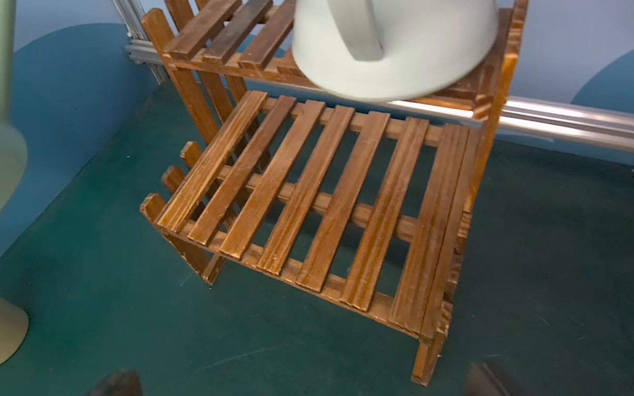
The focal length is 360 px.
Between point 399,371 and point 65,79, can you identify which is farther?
point 65,79

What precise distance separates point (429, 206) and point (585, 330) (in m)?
0.230

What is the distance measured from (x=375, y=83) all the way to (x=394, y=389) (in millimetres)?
311

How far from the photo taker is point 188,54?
1.055ft

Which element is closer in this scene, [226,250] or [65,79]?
[226,250]

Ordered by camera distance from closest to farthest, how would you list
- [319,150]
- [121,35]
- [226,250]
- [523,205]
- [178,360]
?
[226,250] → [319,150] → [178,360] → [523,205] → [121,35]

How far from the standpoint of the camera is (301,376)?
0.410 meters

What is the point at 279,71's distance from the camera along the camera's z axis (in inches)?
11.47

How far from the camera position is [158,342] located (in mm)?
448

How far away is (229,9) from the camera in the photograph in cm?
36.0

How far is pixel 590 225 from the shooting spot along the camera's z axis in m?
0.476

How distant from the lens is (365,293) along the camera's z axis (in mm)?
303

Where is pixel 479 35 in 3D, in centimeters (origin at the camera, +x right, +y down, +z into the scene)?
(9.9, -9.4, 22.8)

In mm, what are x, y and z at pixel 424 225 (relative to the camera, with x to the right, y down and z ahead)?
(95, 23, 332)

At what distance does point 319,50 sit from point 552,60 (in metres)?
0.370

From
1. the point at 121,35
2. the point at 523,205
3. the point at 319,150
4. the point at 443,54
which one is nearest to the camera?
the point at 443,54

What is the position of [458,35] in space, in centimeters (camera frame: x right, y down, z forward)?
(8.3, -9.1, 22.0)

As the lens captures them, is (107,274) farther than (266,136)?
Yes

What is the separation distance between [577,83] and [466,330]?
32.1 cm

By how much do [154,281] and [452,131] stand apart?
17.11 inches

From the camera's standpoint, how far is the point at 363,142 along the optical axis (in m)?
0.400

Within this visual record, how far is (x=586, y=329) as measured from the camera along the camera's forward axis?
41.0cm

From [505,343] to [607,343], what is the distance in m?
0.097
